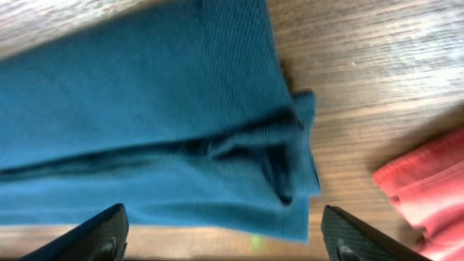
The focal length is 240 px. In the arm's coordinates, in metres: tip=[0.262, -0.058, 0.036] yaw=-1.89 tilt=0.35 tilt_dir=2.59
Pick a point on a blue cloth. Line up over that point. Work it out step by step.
Blue cloth: at (155, 122)
Spot straight below the gripper: (234, 163)
Gap right in the image ≈ -0.039 m
Gap up in the image ≈ 0.016 m
Image right, in the arm's axes = (cos(yaw), sin(yaw)) = (cos(-1.89), sin(-1.89)) = (-0.314, -0.949)
Image up, in the arm's axes = (-sin(yaw), cos(yaw)) = (0.949, -0.314)
Move = gap right × image right + gap up × image up = -0.039 × (-0.314, -0.949) + 0.016 × (0.949, -0.314) = (0.027, 0.032) m
New position = tip + move = (0.262, -0.058) + (0.027, 0.032) = (0.289, -0.026) m
Distance to move = √(0.027² + 0.032²) = 0.042 m
Lined up before moving (within 0.02 m)? 0.042 ≥ 0.02, so no
